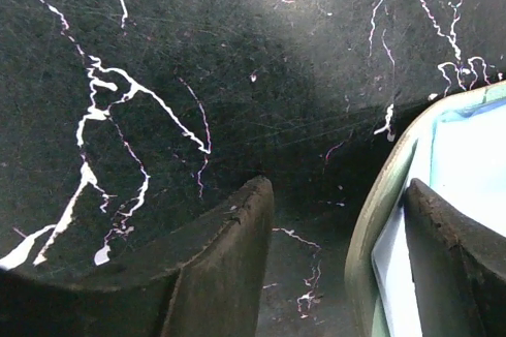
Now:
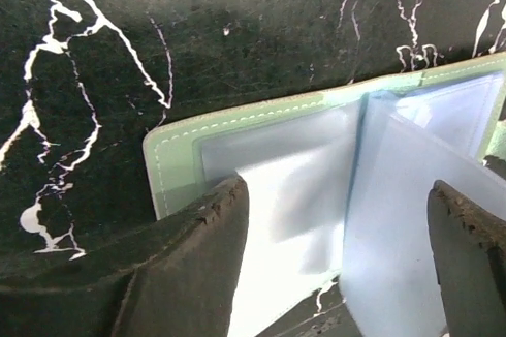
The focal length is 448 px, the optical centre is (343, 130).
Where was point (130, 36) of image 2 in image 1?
[163, 96]
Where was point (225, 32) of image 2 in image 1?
[252, 79]
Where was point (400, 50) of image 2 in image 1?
[442, 67]
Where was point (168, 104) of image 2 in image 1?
[208, 150]
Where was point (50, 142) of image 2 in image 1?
[108, 194]
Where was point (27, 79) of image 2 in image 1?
[80, 145]
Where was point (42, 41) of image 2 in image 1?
[87, 112]
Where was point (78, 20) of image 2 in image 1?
[115, 89]
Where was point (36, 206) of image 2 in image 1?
[106, 248]
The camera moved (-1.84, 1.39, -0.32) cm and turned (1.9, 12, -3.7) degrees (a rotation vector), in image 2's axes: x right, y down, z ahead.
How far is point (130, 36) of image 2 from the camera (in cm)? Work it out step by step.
Match in image 1: (163, 96)
Lens distortion: small
Corrected for the turn = (163, 96) rotated by (-1.9, -12, 3.7) degrees = (45, 92)
Shift in x = 45 - 130 = -85 px
Pixels from centre = 45 - 343 = -298 px
Depth = (focal length * move right - pixels from centre * move ahead) / shift = (448 * (-1.84) - (-298) * (-0.32)) / (-85) = (-824.32 - 95.36) / (-85) = -919.68 / (-85) = 10.8 cm
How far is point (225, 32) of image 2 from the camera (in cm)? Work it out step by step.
Match in image 1: (252, 79)
Lens distortion: small
Corrected for the turn = (252, 79) rotated by (-1.9, -12, 3.7) degrees = (152, 82)
Shift in x = 152 - 225 = -73 px
Pixels from centre = 152 - 343 = -191 px
Depth = (focal length * move right - pixels from centre * move ahead) / shift = (448 * (-1.84) - (-191) * (-0.32)) / (-73) = (-824.32 - 61.12) / (-73) = -885.44 / (-73) = 12.1 cm
